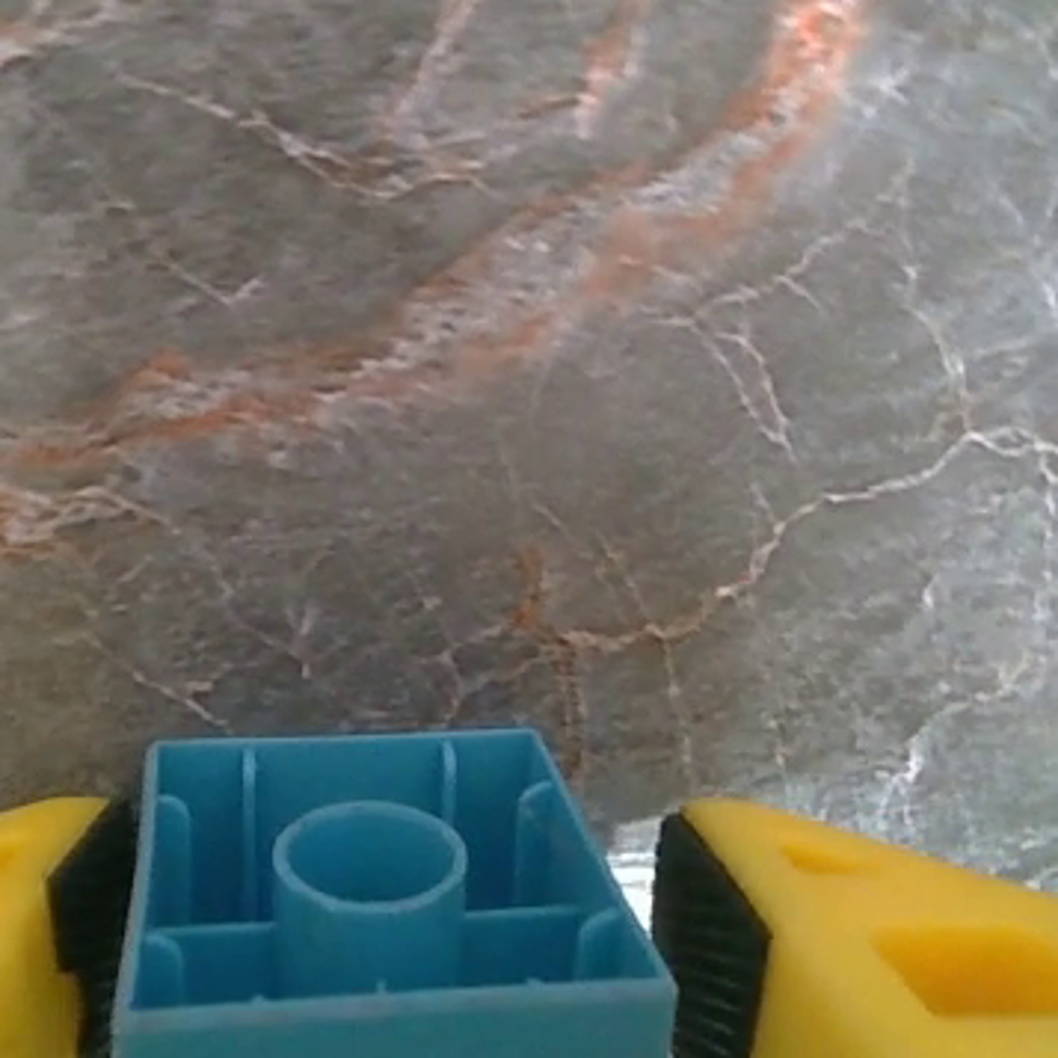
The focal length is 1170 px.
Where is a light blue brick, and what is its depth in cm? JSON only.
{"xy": [389, 988], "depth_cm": 7.0}
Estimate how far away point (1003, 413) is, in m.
0.096
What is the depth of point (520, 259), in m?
0.088
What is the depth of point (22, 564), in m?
0.089
